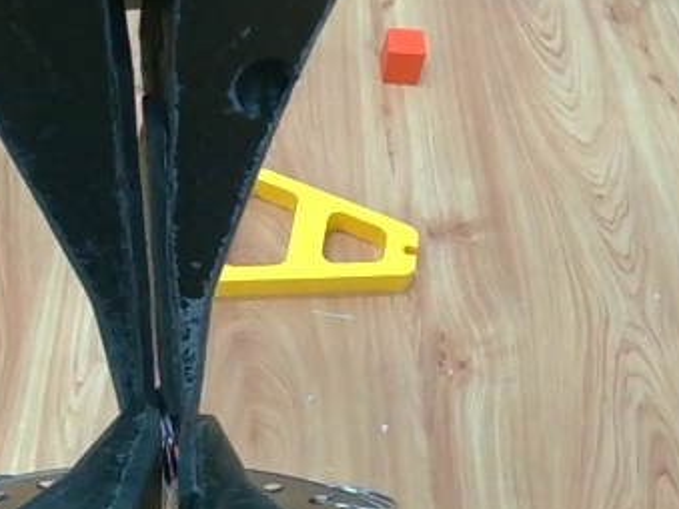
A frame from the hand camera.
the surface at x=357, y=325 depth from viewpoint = 473 mm
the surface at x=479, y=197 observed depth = 544 mm
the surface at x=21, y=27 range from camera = 88 mm
